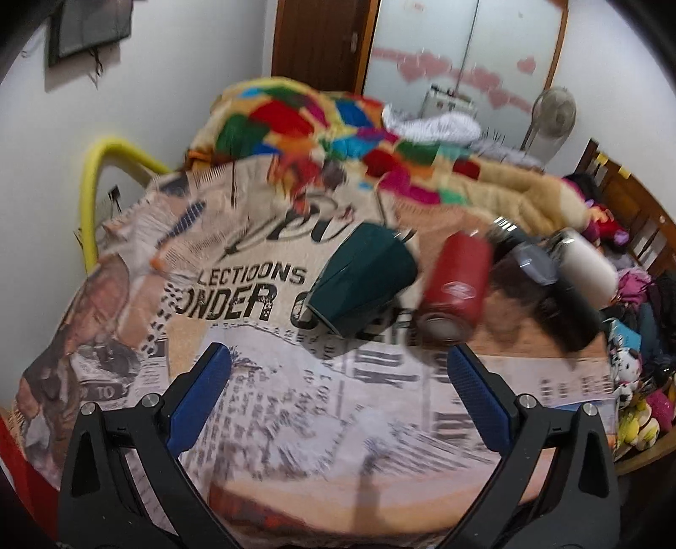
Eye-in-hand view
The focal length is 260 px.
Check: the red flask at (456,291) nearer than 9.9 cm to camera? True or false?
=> false
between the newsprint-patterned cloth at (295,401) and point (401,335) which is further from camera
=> point (401,335)
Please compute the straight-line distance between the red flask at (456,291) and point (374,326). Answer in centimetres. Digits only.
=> 8.1
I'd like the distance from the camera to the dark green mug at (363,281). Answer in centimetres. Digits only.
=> 19.4
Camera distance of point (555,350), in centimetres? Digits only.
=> 22.5
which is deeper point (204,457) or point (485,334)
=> point (485,334)
